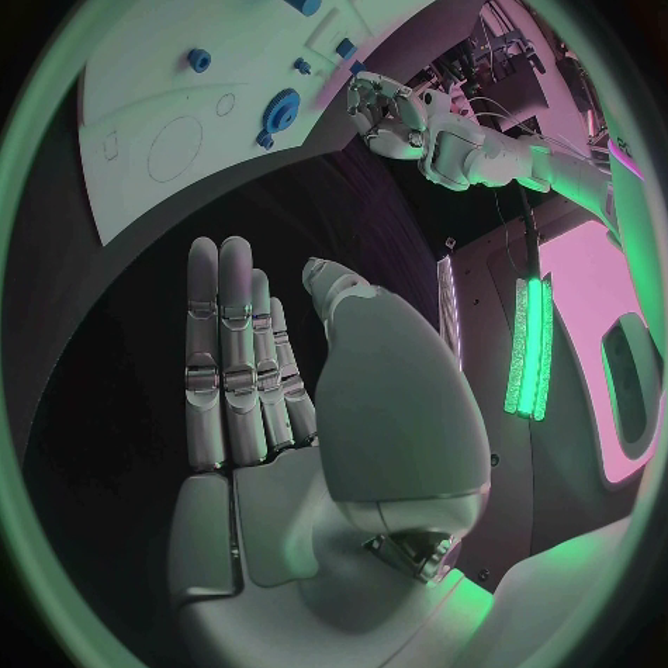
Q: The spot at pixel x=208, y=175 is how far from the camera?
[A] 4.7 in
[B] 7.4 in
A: [B] 7.4 in
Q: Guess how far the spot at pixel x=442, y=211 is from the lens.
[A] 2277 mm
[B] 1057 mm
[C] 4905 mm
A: [A] 2277 mm
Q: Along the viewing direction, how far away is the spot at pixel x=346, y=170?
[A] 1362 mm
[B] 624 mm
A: [A] 1362 mm
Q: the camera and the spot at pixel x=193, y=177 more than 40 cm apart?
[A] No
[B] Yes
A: [A] No
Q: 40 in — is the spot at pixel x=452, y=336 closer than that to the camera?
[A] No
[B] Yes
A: [A] No
